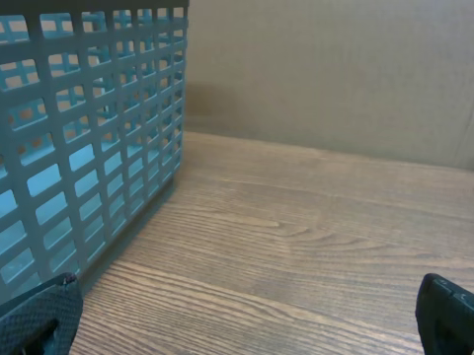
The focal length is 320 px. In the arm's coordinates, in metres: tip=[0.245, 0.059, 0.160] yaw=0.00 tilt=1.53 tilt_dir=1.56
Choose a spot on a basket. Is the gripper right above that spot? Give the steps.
Basket: pixel (38, 200)
Going straight down, the gripper lands: below the picture
Error right in the picture ≈ -0.132 m
Error up in the picture ≈ 0.109 m
Picture right, in the arm's axes = (cos(yaw), sin(yaw)) = (cos(0.00), sin(0.00)) = (1.000, 0.000)
Picture up, in the arm's axes = (-sin(yaw), cos(yaw)) = (0.000, 1.000)
Move = error right × picture right + error up × picture up = -0.132 × (1.000, 0.000) + 0.109 × (0.000, 1.000) = (-0.132, 0.109) m
Target = tip + move = (0.245, 0.059) + (-0.132, 0.109) = (0.113, 0.168) m
Distance to move = √((-0.132)² + 0.109²) = 0.171 m
Lined up (within 0.02 m)? 0.171 ≥ 0.02, so no
